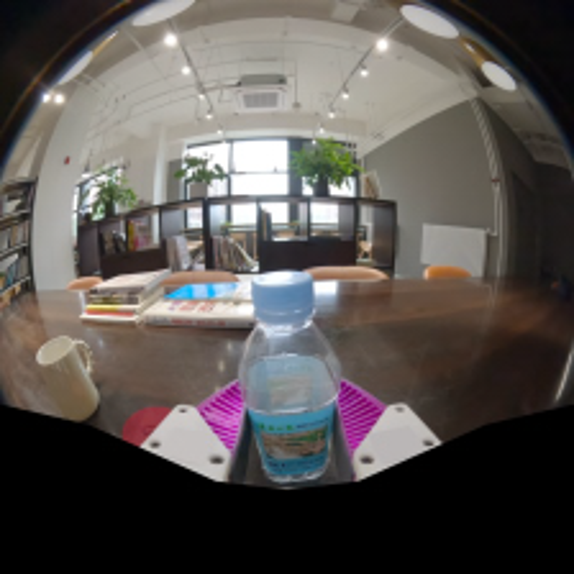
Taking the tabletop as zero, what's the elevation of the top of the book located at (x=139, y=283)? 3.4in.
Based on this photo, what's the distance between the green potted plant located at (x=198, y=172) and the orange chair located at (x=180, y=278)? 47.2in.
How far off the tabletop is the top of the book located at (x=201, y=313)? 1.2in.
